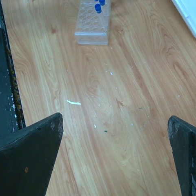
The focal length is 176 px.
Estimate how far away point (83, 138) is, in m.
0.36
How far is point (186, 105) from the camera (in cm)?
37.5
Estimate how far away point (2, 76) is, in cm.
40.9
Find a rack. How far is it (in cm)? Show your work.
Pixel: (91, 24)
Endpoints: (77, 20), (109, 23)
Apparent span = sqrt((109 - 77)^2 + (23 - 20)^2) = 32 px
True span ≈ 7.8 cm
Depth = focal length * true span / apparent span = 176 * 7.8 / 32 = 42.9 cm
